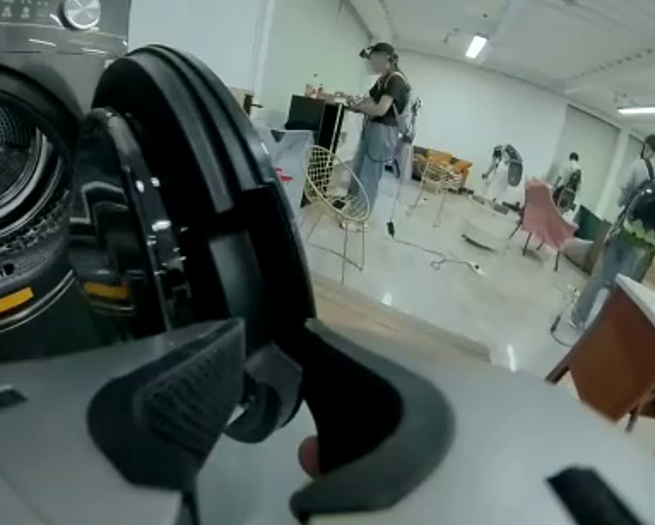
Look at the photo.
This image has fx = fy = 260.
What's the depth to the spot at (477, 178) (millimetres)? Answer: 4818
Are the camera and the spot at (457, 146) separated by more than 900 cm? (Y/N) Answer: N
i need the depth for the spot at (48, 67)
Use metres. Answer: 0.166
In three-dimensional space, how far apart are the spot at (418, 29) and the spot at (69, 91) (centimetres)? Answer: 569.7
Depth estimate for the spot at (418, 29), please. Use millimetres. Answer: 3604
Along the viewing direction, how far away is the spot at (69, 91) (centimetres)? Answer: 21.6
